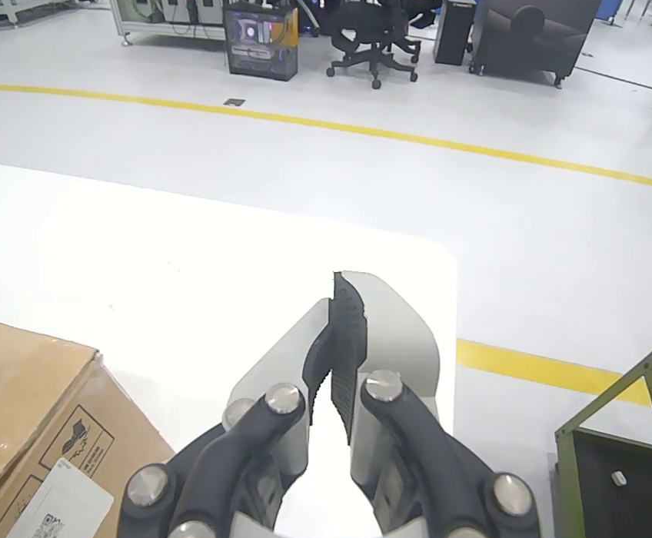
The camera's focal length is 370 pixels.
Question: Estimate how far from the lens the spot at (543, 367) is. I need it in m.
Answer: 1.090 m

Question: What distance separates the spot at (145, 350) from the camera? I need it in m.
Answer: 0.401 m

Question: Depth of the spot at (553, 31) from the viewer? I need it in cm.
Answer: 281.2 cm

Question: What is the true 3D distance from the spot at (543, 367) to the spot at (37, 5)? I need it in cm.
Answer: 571.6 cm

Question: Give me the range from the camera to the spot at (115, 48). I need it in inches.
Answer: 125.1 in

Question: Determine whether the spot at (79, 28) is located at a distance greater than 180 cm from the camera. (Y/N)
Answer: Y

